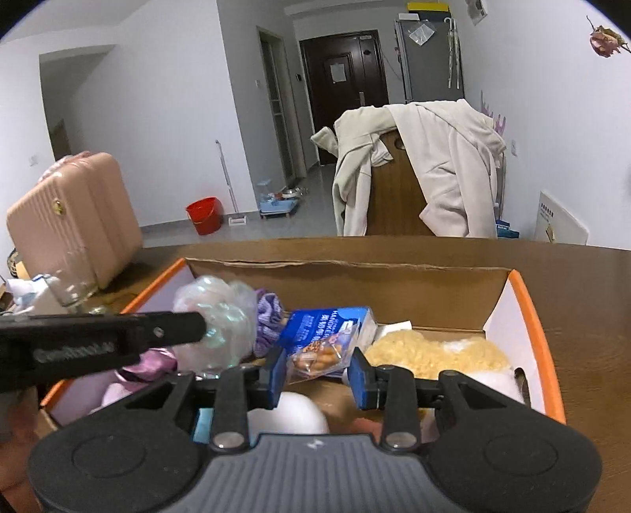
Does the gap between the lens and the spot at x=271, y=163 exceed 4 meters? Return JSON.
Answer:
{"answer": false}
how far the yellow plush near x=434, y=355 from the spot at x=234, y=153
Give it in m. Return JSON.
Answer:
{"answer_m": 2.681}
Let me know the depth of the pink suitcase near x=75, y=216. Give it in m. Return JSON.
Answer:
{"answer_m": 0.340}
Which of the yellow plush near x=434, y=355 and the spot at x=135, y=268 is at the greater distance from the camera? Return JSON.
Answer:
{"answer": "spot at x=135, y=268"}
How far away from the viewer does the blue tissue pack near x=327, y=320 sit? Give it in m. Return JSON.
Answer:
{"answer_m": 0.231}
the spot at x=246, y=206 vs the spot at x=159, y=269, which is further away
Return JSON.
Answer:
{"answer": "spot at x=246, y=206"}
